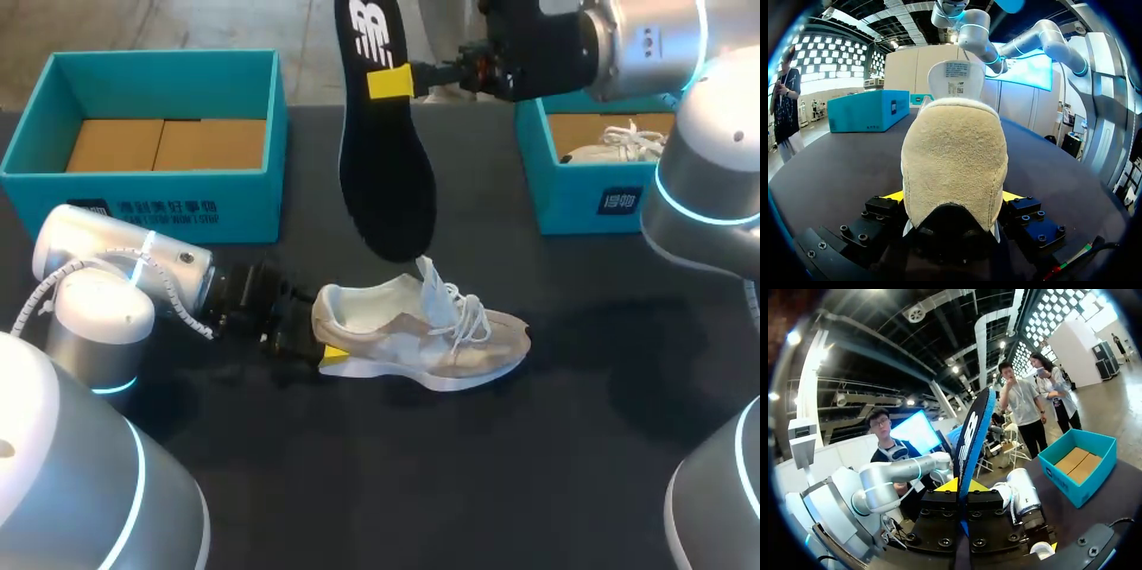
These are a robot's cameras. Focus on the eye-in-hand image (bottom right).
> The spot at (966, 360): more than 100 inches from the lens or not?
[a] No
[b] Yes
[b] Yes
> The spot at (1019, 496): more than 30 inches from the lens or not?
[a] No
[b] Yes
[a] No
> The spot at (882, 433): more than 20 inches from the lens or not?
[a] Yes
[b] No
[a] Yes
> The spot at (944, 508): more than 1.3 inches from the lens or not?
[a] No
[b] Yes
[b] Yes
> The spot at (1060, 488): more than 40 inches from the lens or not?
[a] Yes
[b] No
[b] No
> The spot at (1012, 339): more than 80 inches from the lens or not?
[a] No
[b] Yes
[b] Yes
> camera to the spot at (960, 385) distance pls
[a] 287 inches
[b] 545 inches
[a] 287 inches
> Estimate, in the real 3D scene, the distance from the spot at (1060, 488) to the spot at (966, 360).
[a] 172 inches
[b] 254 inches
[b] 254 inches
